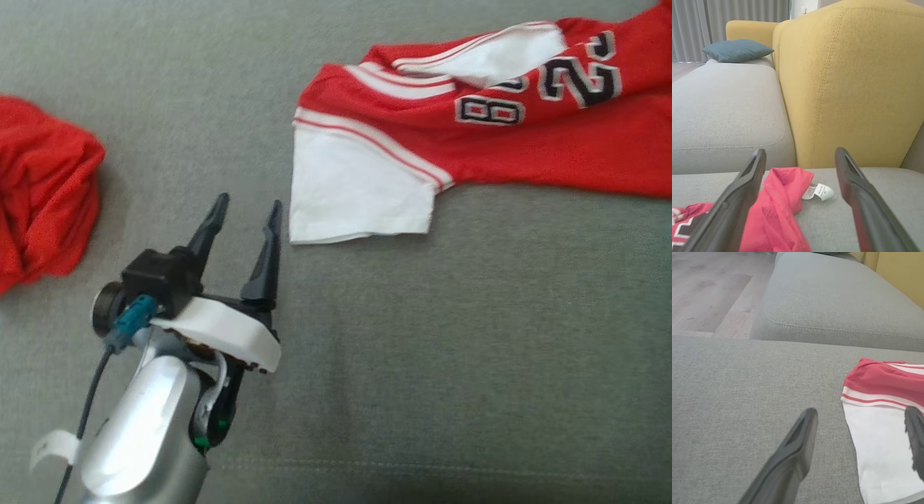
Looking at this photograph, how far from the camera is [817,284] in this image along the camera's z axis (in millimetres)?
732

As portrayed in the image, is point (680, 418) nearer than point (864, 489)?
No

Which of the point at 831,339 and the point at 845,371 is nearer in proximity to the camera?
the point at 845,371

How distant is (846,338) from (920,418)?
1.556 feet

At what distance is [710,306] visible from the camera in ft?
4.898

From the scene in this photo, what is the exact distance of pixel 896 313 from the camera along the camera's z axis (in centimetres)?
59.5

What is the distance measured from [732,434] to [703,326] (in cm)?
116.8

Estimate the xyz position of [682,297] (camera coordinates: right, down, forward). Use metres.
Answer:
(-0.676, -0.481, 1.580)

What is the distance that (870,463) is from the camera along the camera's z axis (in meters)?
0.172

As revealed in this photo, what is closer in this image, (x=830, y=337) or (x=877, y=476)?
(x=877, y=476)

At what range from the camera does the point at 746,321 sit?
135.4 centimetres

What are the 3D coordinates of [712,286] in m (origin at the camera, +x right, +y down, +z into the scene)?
(-0.583, -0.645, 1.820)

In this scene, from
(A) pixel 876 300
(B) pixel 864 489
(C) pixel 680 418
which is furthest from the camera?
(A) pixel 876 300

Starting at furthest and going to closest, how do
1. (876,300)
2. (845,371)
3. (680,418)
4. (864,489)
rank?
(876,300) → (845,371) → (680,418) → (864,489)

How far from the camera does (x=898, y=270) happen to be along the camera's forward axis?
3.489 feet

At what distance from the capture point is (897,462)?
6.68 inches

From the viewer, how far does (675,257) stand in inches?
98.04

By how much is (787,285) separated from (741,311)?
0.817 metres

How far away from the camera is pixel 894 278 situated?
1089mm

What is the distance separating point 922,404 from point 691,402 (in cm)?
23.6

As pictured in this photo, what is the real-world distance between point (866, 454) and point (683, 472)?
0.138 m

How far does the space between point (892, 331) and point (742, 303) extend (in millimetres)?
1231

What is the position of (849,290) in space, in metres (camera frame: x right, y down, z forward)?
(0.158, -0.275, 0.697)
